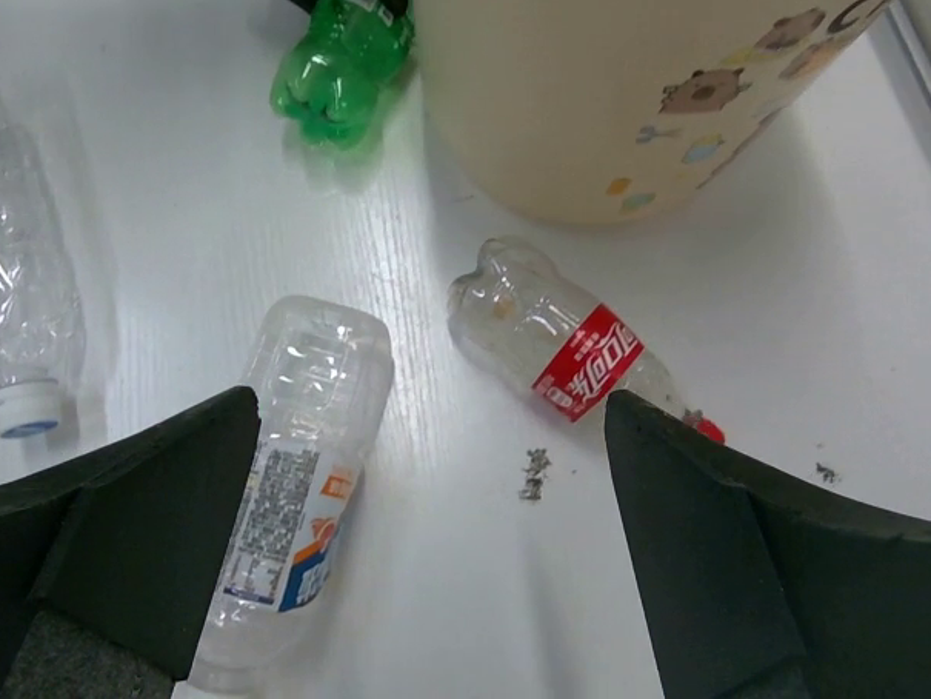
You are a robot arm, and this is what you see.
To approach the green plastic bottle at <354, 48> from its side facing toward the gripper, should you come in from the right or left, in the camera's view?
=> right
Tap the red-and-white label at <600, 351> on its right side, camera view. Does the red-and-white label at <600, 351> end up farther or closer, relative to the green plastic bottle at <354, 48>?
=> closer
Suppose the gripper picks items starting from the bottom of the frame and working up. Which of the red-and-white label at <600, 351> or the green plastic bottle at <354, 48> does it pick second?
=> the green plastic bottle
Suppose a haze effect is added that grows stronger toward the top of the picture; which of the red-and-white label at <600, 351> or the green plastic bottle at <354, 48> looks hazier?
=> the green plastic bottle
